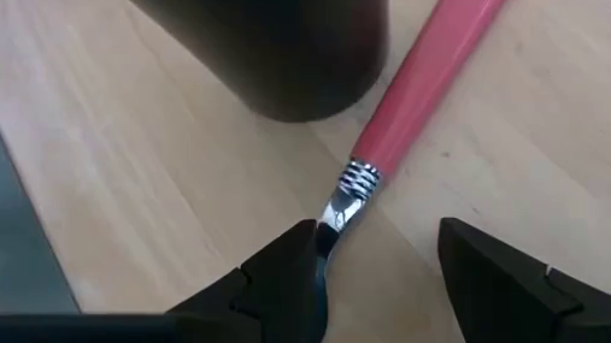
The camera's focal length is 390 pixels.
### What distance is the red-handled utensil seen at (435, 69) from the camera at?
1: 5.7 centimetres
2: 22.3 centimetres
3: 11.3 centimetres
3

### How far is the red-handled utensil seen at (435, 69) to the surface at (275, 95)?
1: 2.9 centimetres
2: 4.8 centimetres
2

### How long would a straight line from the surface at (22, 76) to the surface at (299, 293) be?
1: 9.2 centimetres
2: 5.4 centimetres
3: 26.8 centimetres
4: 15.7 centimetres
4

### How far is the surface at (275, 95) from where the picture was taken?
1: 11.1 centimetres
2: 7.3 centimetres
1

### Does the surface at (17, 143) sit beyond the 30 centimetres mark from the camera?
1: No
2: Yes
1

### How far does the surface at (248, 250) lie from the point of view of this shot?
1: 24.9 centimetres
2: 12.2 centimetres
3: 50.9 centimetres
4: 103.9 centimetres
2

